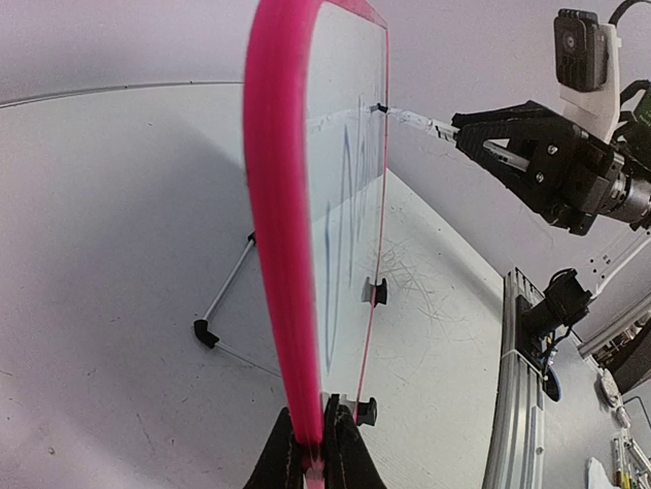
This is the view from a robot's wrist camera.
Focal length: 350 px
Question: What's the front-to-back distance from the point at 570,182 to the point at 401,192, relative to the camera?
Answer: approx. 53.1 cm

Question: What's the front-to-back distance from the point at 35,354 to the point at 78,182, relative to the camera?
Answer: approx. 11.3 cm

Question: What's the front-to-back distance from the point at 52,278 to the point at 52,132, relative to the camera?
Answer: approx. 8.5 cm

